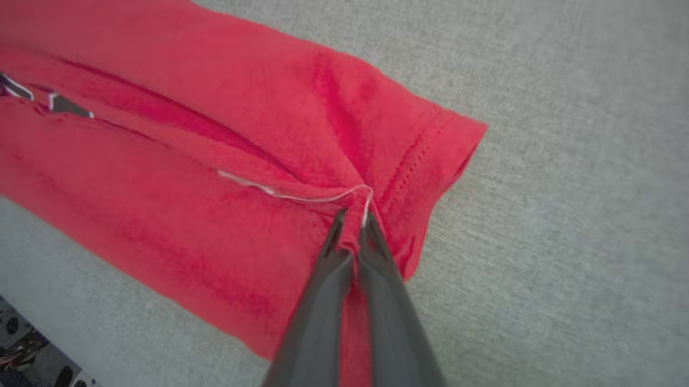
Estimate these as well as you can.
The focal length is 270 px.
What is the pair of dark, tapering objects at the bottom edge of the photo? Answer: The gripper's fingers
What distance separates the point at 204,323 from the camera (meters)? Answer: 0.123 m
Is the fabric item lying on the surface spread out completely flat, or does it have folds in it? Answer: The fabric item has folds in it.
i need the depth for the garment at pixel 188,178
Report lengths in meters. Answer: 0.129 m
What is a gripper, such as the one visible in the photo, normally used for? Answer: A gripper is normally used for grasping and holding objects.
